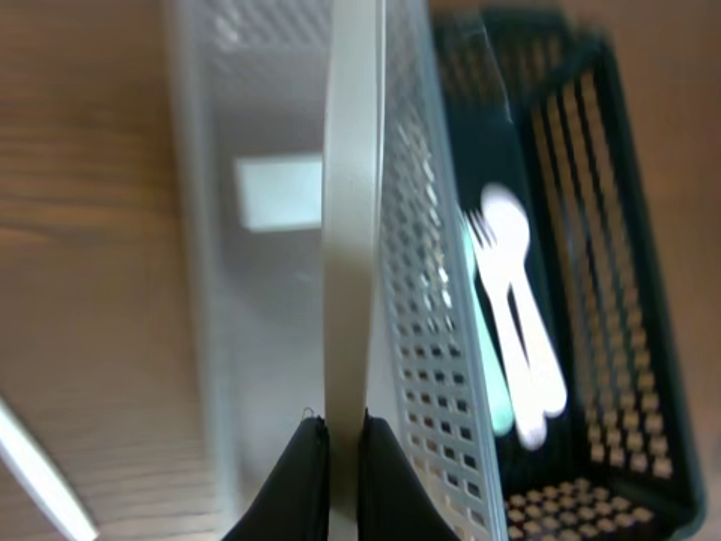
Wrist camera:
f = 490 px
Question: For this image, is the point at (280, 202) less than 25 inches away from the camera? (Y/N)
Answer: Y

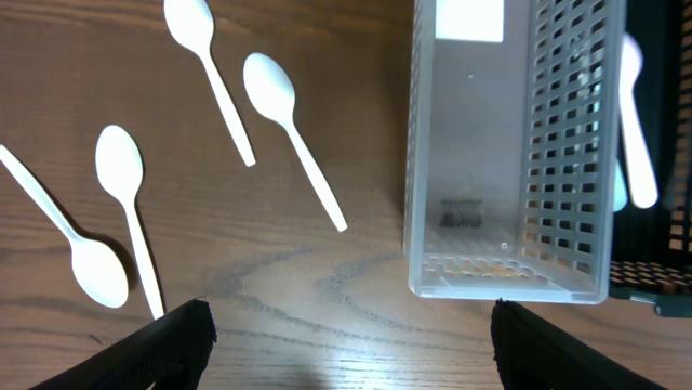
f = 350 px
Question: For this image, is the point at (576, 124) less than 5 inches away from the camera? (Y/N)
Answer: N

